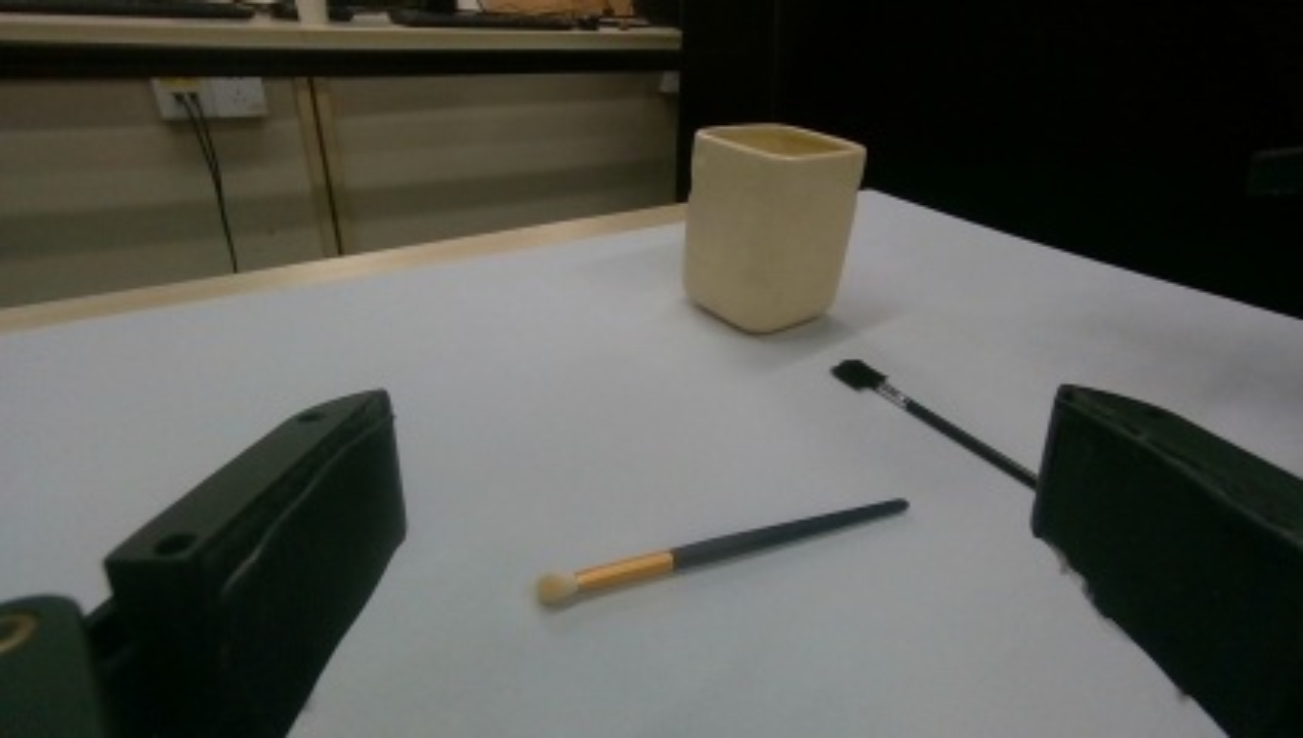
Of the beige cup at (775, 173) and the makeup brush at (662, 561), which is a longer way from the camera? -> The beige cup.
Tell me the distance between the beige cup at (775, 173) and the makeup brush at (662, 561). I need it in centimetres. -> Approx. 22.0 centimetres.
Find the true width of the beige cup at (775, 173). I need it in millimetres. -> Approx. 97 millimetres.
